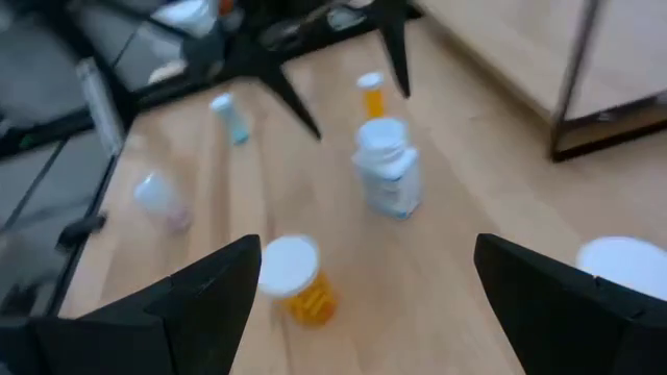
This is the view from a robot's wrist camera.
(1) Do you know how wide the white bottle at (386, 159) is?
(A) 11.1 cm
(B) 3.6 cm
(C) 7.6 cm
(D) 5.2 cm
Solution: (D) 5.2 cm
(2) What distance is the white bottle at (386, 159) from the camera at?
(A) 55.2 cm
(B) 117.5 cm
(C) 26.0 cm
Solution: (C) 26.0 cm
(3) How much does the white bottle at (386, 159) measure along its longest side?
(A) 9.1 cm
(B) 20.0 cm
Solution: (A) 9.1 cm
